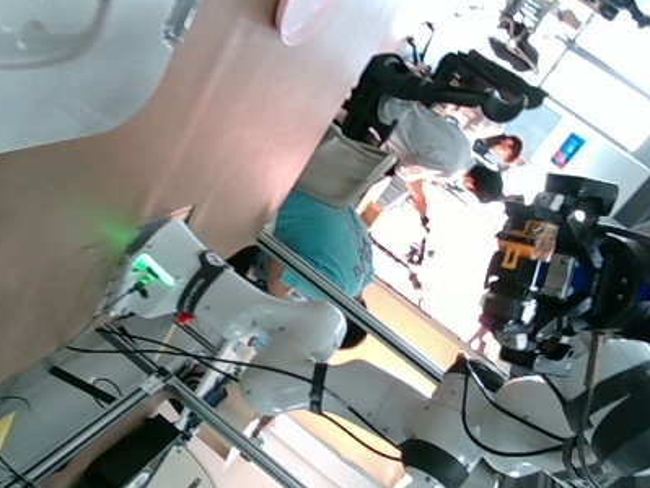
Please report the distance between the lens and the point at <588, 365>. [inches] Number only.
Answer: 21.9
closest to cam between the point at <339, 396> and the point at <355, 318>?
Answer: point at <339, 396>
how far away is the point at <142, 233> from the camera in this shot
[inches] Number only.
Answer: 44.0
Work out whether the point at <281, 21> or the point at <505, 433> is the more distant one.
Answer: point at <281, 21>
Estimate the real-world distance between the point at <355, 318> and the point at <505, 433>. [inches] Number only.
Answer: 36.9
If you stretched a string from the point at <339, 396> straight to the point at <588, 365>, how long would it be? [inches] Number only.
Answer: 21.6
